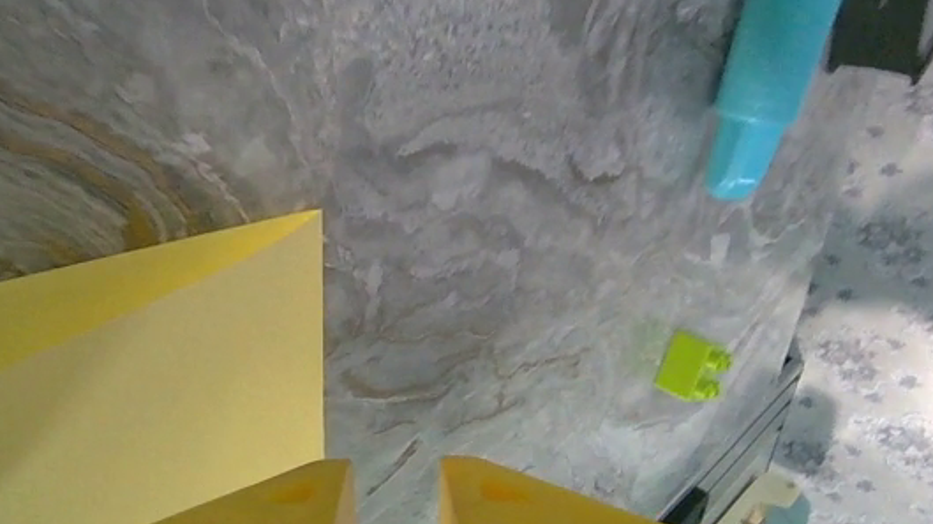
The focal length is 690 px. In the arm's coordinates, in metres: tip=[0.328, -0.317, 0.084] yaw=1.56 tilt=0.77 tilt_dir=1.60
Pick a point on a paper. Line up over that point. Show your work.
Paper: at (11, 426)
Going straight down, the gripper lands at: (161, 315)
Error right in the picture ≈ -0.031 m
Error up in the picture ≈ -0.010 m
Picture right, in the arm's axes = (cos(yaw), sin(yaw)) = (cos(1.56), sin(1.56)) = (0.011, 1.000)
Picture up, in the arm's axes = (-sin(yaw), cos(yaw)) = (-1.000, 0.011)
Move = error right × picture right + error up × picture up = -0.031 × (0.011, 1.000) + (-0.010) × (-1.000, 0.011) = (0.010, -0.031) m
New position = tip + move = (0.328, -0.317) + (0.010, -0.031) = (0.338, -0.348) m
Length of the move = √(0.010² + (-0.031)²) = 0.033 m
Lined up already (within 0.02 m)? 0.033 ≥ 0.02, so no
